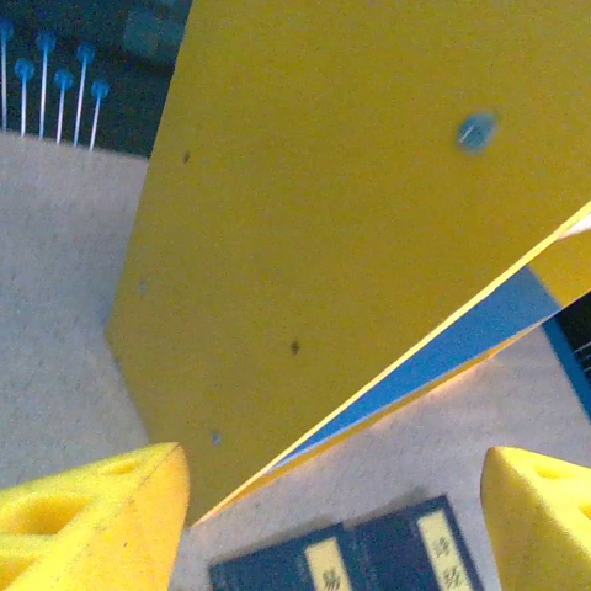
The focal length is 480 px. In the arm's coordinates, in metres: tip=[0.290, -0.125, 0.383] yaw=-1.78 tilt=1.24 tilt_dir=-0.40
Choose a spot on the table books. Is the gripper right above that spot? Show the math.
Table books: pixel (389, 560)
Going straight down, the gripper lands: below the picture
Error right in the picture ≈ 0.254 m
Error up in the picture ≈ 0.074 m
Picture right, in the arm's axes = (cos(yaw), sin(yaw)) = (cos(-1.78), sin(-1.78)) = (-0.208, -0.978)
Picture up, in the arm's axes = (-sin(yaw), cos(yaw)) = (0.978, -0.208)
Move = error right × picture right + error up × picture up = 0.254 × (-0.208, -0.978) + 0.074 × (0.978, -0.208) = (0.020, -0.264) m
New position = tip + move = (0.290, -0.125) + (0.020, -0.264) = (0.310, -0.389) m
Length of the move = √(0.020² + (-0.264)²) = 0.265 m
Lined up (within 0.02 m)? 0.265 ≥ 0.02, so no
